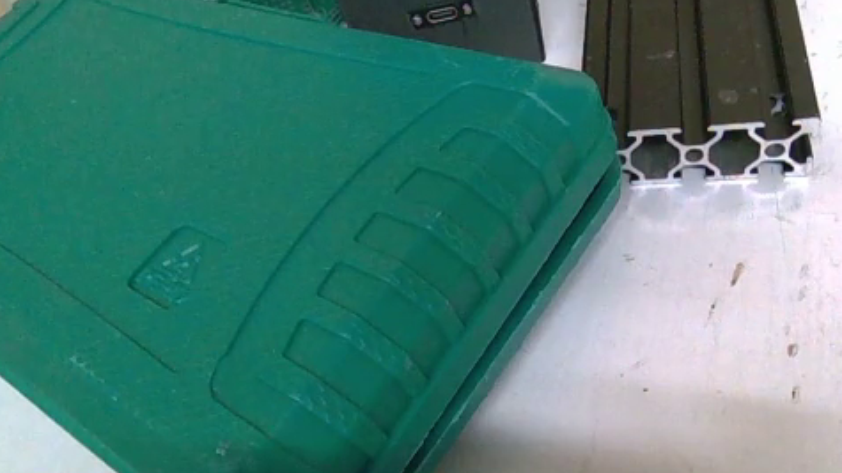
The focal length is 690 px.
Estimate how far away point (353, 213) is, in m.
0.138
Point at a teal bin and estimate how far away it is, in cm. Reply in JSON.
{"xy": [259, 243], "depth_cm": 14.0}
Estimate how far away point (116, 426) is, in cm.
12.6
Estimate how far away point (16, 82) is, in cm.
20.4
